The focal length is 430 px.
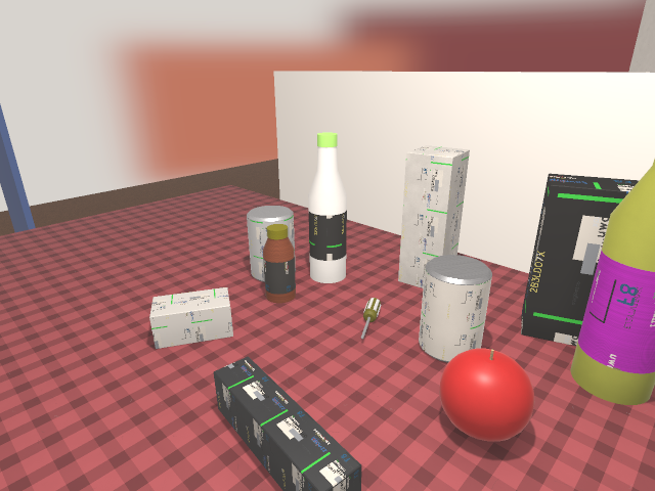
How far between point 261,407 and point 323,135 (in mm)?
390

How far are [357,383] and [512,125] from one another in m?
0.646

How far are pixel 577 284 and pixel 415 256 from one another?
226 millimetres

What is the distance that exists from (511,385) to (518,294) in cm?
32.2

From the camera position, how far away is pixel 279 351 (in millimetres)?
530

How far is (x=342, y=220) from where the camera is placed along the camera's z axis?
0.664m

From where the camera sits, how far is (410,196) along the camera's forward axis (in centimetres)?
63.8

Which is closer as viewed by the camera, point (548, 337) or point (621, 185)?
point (621, 185)

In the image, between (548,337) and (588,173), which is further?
(588,173)

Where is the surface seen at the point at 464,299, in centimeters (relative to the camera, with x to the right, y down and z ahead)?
(14.8, 5.8, 46.9)

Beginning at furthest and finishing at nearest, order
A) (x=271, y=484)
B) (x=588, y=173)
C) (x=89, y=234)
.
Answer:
(x=89, y=234) > (x=588, y=173) > (x=271, y=484)

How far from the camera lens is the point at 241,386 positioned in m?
0.402

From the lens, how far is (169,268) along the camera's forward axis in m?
0.749

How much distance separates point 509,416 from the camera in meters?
0.364

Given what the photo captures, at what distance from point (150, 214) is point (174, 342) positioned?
0.573 m

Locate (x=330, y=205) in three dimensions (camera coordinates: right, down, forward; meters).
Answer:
(0.004, -0.060, 0.644)

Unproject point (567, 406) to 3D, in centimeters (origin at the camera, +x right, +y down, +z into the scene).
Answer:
(24.5, 16.5, 44.1)

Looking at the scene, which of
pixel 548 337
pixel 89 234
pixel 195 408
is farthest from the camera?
pixel 89 234

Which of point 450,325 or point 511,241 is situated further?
point 511,241

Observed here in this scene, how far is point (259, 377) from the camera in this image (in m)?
0.412

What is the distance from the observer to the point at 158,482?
364 mm

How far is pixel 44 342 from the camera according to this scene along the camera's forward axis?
1.805 feet

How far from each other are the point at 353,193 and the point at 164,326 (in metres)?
0.777
